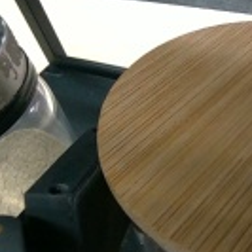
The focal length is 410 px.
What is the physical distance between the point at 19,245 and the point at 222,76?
0.135ft

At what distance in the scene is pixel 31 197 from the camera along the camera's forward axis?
7.0cm

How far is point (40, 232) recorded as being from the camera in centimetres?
7.2

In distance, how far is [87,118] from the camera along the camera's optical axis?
0.854 feet

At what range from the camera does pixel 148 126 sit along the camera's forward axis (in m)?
0.067

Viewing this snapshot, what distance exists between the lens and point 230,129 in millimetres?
63

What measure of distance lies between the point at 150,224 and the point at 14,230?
0.023m

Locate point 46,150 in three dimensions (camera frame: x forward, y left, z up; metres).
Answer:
(0.148, 0.025, -0.008)

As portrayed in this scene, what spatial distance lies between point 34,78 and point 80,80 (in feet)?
0.476

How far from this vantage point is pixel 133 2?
37.2 cm

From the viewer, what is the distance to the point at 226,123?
0.064 metres

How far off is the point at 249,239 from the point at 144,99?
31mm

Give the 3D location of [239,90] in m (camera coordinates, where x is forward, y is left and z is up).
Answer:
(0.068, -0.019, 0.006)

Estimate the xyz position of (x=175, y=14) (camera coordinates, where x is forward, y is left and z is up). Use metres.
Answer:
(0.344, -0.042, 0.094)

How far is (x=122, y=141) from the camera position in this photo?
0.066 meters

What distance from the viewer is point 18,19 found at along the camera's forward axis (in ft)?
1.300

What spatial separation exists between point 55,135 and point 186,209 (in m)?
0.103
